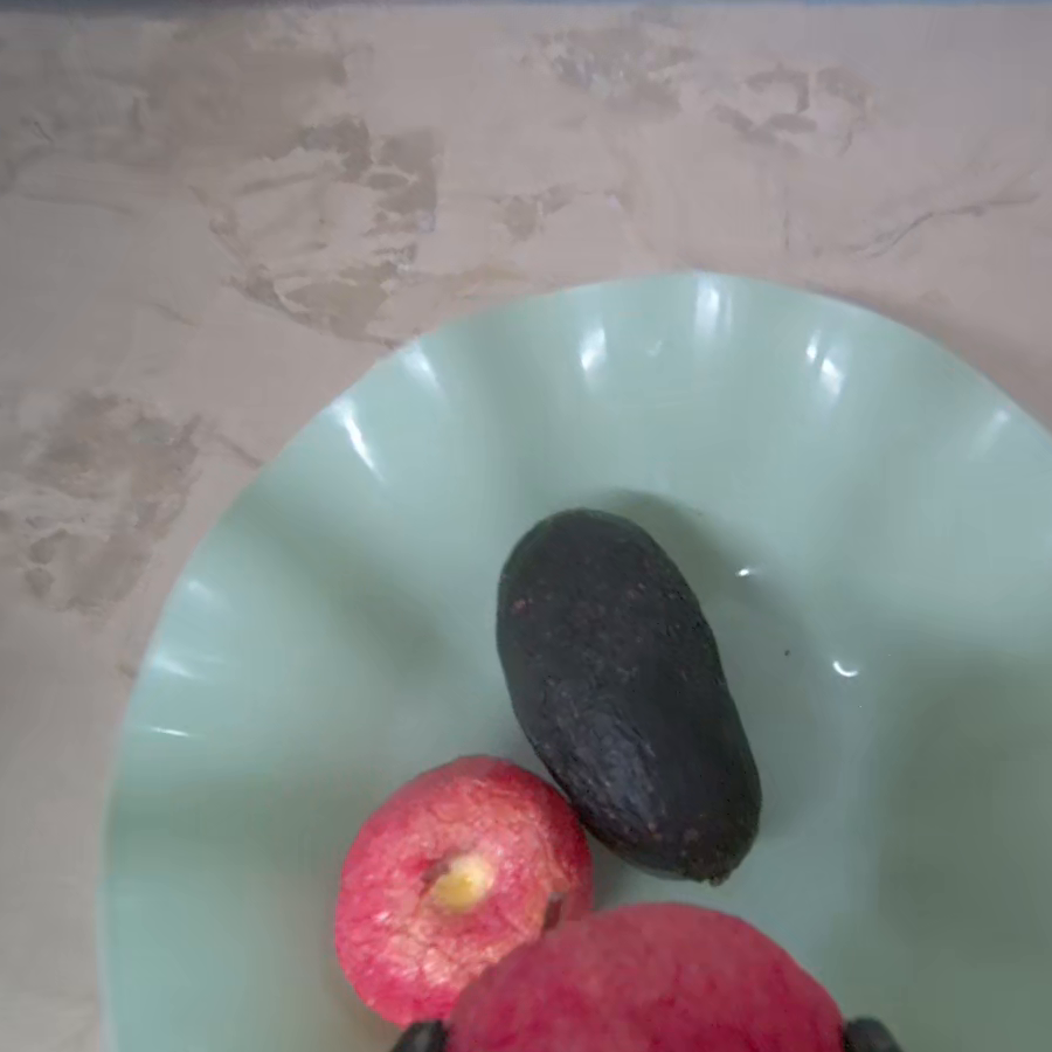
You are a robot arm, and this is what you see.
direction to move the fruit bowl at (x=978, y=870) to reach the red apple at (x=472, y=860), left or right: left
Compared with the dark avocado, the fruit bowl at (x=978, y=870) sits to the right in the photo.
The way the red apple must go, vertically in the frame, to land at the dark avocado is up.
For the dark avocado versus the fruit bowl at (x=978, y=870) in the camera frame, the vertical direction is up.
